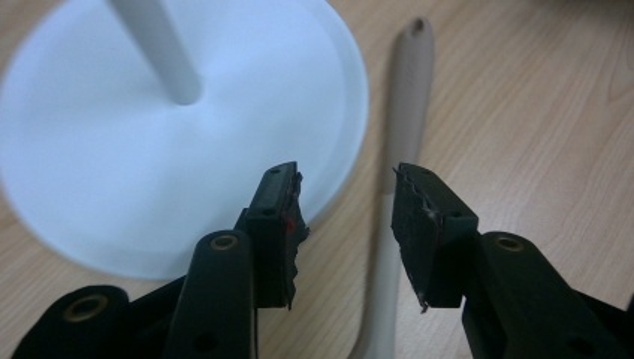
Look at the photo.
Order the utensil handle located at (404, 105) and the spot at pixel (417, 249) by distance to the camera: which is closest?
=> The spot at pixel (417, 249).
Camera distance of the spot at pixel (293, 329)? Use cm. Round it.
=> 16 cm.
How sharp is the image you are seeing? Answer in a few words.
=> Soft and slightly blurry
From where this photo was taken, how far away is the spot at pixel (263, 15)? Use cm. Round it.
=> 21 cm.
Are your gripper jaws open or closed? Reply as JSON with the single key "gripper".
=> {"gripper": "open"}
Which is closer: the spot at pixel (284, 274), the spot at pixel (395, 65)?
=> The spot at pixel (284, 274).
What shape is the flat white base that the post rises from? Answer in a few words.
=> Round, like a disc
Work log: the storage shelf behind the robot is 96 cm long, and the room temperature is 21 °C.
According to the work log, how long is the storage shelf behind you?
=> The storage shelf behind me is 96 cm long.
